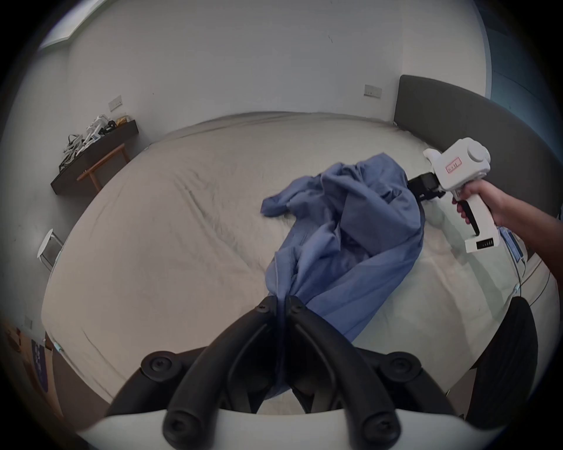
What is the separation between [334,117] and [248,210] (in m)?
1.07

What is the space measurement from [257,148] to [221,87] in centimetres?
87.8

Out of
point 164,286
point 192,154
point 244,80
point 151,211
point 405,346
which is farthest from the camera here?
point 244,80

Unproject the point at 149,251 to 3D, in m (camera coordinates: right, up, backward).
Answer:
(-0.248, -0.048, -0.245)

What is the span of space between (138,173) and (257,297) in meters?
0.72

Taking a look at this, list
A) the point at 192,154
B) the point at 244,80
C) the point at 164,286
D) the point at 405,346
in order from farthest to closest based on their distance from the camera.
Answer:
the point at 244,80 → the point at 192,154 → the point at 164,286 → the point at 405,346

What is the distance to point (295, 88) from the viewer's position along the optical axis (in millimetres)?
942

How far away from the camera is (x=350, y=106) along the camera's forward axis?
1.05 m

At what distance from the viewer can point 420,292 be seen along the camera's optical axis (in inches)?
7.37

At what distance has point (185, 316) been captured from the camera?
0.17 meters

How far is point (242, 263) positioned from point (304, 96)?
129.7 cm

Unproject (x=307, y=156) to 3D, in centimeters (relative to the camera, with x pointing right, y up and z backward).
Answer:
(7.9, 21.4, -47.7)

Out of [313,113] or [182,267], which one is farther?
[313,113]

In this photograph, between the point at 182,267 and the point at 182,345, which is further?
the point at 182,267

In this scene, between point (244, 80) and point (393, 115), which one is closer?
point (244, 80)

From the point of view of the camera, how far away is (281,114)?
98.0cm

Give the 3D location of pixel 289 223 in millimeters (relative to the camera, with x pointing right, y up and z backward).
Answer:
(13, 5, -284)

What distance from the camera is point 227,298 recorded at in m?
0.20

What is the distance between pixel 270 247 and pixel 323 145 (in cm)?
47.3

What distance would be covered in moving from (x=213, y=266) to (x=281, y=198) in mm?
161

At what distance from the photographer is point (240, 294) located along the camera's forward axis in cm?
19.9

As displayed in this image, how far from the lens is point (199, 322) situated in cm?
17.1

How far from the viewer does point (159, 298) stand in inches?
7.40
